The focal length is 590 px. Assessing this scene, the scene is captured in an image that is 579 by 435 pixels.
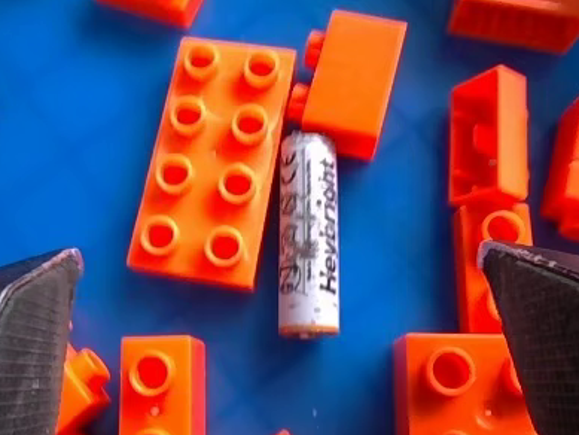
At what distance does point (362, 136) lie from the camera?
0.457 ft

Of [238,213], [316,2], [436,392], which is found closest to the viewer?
[436,392]

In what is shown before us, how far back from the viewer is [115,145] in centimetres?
15.1

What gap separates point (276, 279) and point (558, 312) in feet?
0.225

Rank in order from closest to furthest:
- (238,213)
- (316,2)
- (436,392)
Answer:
(436,392), (238,213), (316,2)

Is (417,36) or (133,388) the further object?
(417,36)

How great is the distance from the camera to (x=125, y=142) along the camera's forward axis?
0.151 metres

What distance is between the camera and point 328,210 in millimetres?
136

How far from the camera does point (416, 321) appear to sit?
0.136m

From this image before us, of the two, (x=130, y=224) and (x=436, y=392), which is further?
(x=130, y=224)

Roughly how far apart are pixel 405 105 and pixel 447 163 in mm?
18

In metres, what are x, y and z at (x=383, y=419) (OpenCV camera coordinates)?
(0.020, 0.044, 0.130)

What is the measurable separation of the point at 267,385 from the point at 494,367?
4.8 centimetres

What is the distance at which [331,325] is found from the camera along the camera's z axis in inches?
5.03

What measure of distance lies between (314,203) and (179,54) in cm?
5.2

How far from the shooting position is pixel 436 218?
14.3 cm

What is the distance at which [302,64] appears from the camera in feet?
0.518

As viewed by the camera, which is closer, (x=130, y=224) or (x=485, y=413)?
(x=485, y=413)

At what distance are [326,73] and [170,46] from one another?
47 millimetres

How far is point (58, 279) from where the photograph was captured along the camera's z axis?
0.089 meters

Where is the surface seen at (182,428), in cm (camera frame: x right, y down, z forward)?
(-2.2, 4.3, 11.7)

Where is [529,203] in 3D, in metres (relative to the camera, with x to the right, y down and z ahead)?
(0.056, -0.003, 0.143)

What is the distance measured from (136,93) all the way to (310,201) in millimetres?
59
